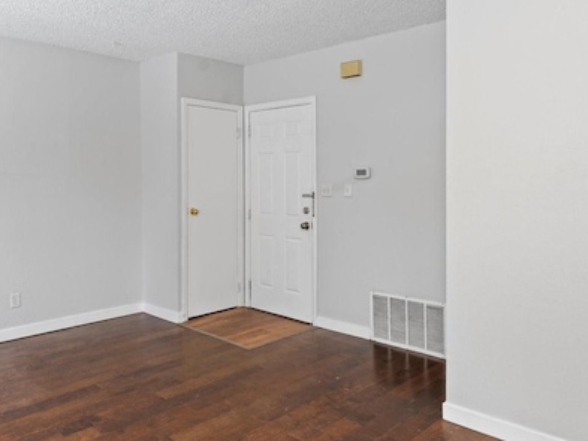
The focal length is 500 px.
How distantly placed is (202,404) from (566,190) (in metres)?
2.31

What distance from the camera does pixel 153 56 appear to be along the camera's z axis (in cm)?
473

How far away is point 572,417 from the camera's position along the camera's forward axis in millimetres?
2464

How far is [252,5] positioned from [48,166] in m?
2.34

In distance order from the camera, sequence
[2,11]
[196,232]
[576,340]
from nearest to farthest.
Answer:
1. [576,340]
2. [2,11]
3. [196,232]

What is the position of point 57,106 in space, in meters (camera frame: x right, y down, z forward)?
(-2.11, -1.02, 4.36)

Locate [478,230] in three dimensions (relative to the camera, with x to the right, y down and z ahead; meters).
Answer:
(0.98, 0.05, 2.70)

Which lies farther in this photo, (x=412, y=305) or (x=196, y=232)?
(x=196, y=232)

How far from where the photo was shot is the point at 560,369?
2.49 m

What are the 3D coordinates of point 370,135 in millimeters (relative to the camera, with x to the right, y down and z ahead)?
(637, -723, 4200)

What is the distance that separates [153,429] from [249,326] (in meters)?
1.94

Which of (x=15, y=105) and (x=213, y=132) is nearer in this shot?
(x=15, y=105)

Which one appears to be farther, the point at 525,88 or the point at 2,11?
the point at 2,11

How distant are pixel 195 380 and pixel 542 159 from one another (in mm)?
2500

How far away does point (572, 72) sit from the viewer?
2378 millimetres

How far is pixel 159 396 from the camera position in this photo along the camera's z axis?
10.3 ft

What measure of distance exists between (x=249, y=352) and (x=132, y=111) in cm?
265

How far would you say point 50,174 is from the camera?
14.2ft

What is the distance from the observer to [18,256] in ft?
13.8

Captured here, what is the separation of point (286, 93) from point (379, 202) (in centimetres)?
147

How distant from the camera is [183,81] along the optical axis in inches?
183

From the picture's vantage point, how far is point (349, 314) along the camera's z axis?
175 inches

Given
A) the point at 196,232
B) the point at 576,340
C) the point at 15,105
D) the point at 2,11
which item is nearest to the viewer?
the point at 576,340
